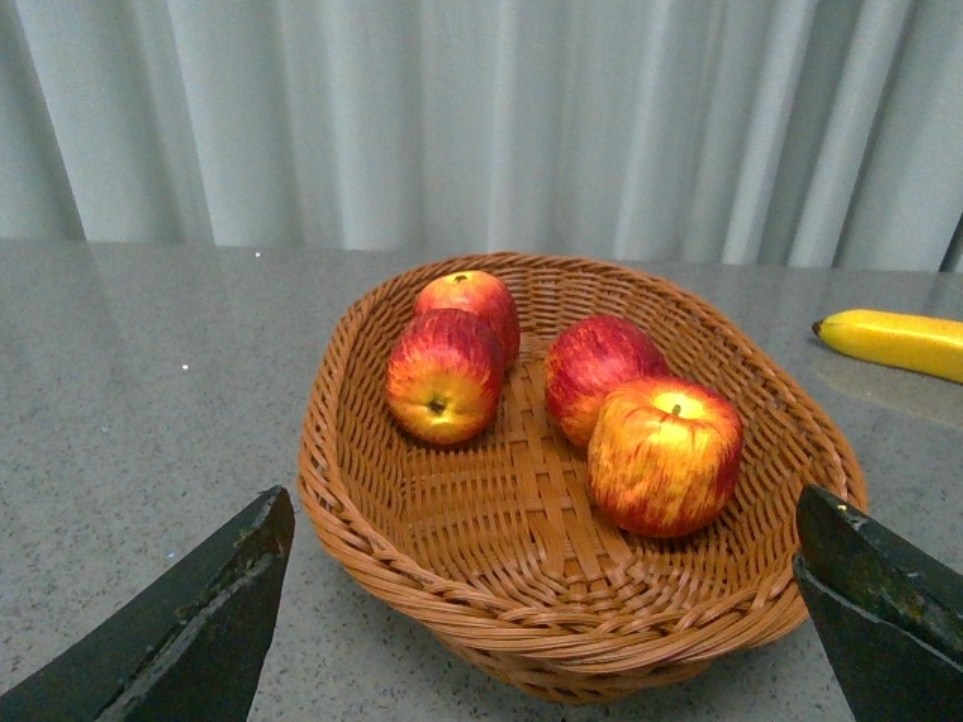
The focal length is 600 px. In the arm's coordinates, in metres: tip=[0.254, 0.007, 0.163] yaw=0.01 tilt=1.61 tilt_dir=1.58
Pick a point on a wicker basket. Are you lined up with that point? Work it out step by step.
Wicker basket: at (325, 450)
Spot straight below the gripper: below the image
Error right in the image ≈ -0.073 m
Error up in the image ≈ 0.126 m
Image right, in the arm's axes = (cos(yaw), sin(yaw)) = (cos(0.01), sin(0.01)) = (1.000, 0.010)
Image up, in the arm's axes = (-sin(yaw), cos(yaw)) = (-0.010, 1.000)
Move = error right * image right + error up * image up = -0.073 * (1.000, 0.010) + 0.126 * (-0.010, 1.000) = (-0.074, 0.125) m
New position = tip + move = (0.254, 0.007) + (-0.074, 0.125) = (0.180, 0.132) m
Distance to move = sqrt((-0.074)^2 + 0.125^2) = 0.145 m
Lined up (within 0.02 m)? 0.145 >= 0.02, so no
